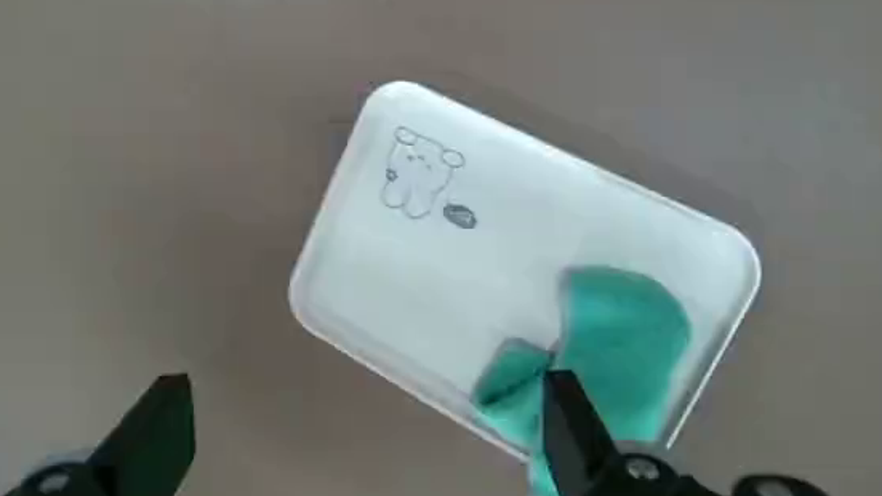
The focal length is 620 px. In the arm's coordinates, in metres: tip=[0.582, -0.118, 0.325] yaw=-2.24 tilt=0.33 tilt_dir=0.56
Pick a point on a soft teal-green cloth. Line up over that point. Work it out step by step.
Soft teal-green cloth: pixel (623, 341)
Going straight down, the gripper lands at: (530, 230)
Offset right in the image ≈ 0.065 m
Offset up in the image ≈ -0.069 m
Image right, in the arm's axes = (cos(yaw), sin(yaw)) = (cos(-2.24), sin(-2.24)) = (-0.620, -0.784)
Image up, in the arm's axes = (-sin(yaw), cos(yaw)) = (0.784, -0.620)
Move = offset right × image right + offset up × image up = 0.065 × (-0.620, -0.784) + (-0.069) × (0.784, -0.620) = (-0.094, -0.008) m
Goal = tip + move = (0.582, -0.118) + (-0.094, -0.008) = (0.488, -0.126) m
Distance to move = √((-0.094)² + (-0.008)²) = 0.094 m
Lined up to begin with (within 0.02 m)? 0.094 ≥ 0.02, so no
